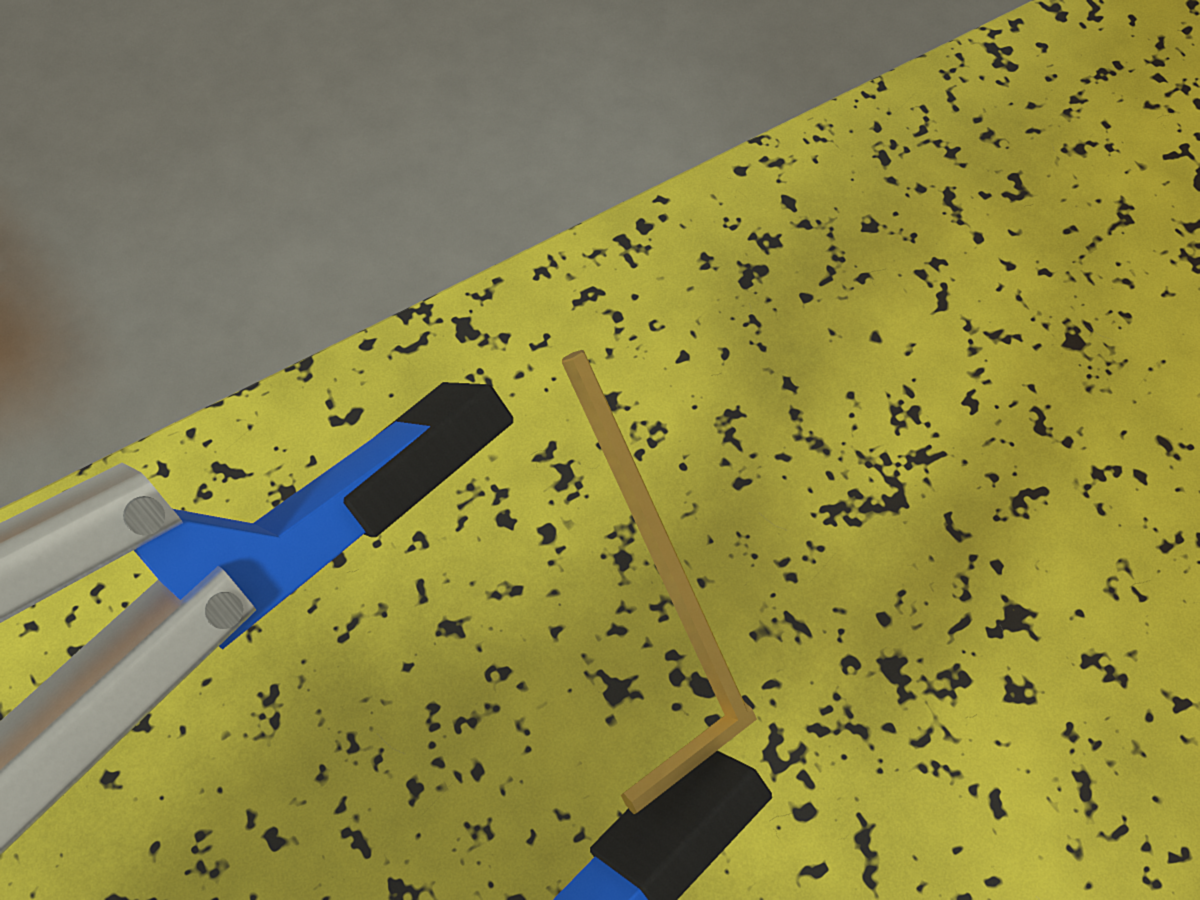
<question>Of the spot at pixel (x=465, y=897) and the hex key located at (x=674, y=585), which has the smaller depth?</question>
<answer>the hex key located at (x=674, y=585)</answer>
<question>Please verify whether the lens is less than 6.7 centimetres from the spot at pixel (x=197, y=586). True or false?</question>
<answer>false</answer>
<question>How far apart, point to point, are the hex key located at (x=674, y=585) and the spot at pixel (x=905, y=223)? Roughly is fine. Don't use digits.</question>
<answer>thirty-seven centimetres</answer>
<question>distance from camera to the spot at pixel (x=337, y=128)? Roughly is fine. Don't use digits.</question>
<answer>one hundred fifty-nine centimetres</answer>
